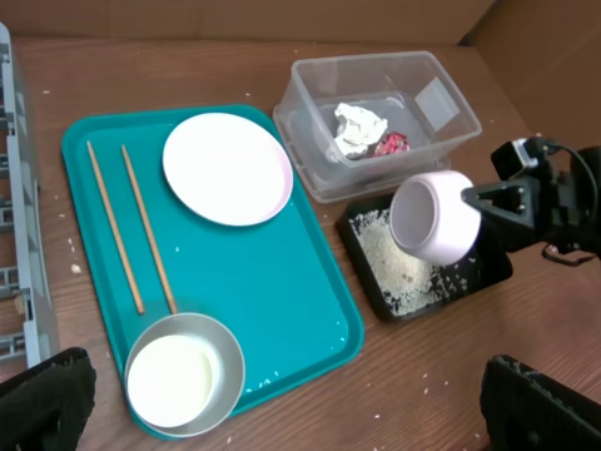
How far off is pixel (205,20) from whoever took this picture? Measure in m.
That's 0.656 metres.
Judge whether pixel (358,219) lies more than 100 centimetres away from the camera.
No
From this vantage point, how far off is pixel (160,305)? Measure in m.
Roughly 0.471 metres.
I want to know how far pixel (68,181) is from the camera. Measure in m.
0.494 metres.
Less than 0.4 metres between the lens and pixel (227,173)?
No
